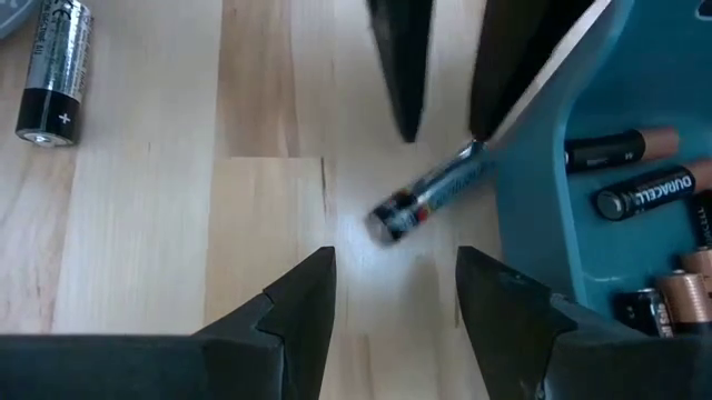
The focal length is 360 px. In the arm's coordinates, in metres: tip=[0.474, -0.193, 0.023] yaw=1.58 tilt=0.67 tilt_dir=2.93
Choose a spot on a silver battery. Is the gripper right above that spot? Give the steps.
Silver battery: pixel (428, 199)
Where the gripper would land: (380, 271)
Gap right in the picture ≈ 0.014 m
Gap up in the picture ≈ 0.024 m
Picture right, in the arm's axes = (cos(yaw), sin(yaw)) = (cos(1.58), sin(1.58)) = (-0.009, 1.000)
Picture up, in the arm's axes = (-sin(yaw), cos(yaw)) = (-1.000, -0.009)
Move = gap right · picture right + gap up · picture up = 0.014 · (-0.009, 1.000) + 0.024 · (-1.000, -0.009) = (-0.024, 0.014) m
New position = tip + move = (0.474, -0.193) + (-0.024, 0.014) = (0.450, -0.179) m
Length of the move = √((-0.024)² + 0.014²) = 0.028 m
Lined up (within 0.02 m)? 0.028 ≥ 0.02, so no
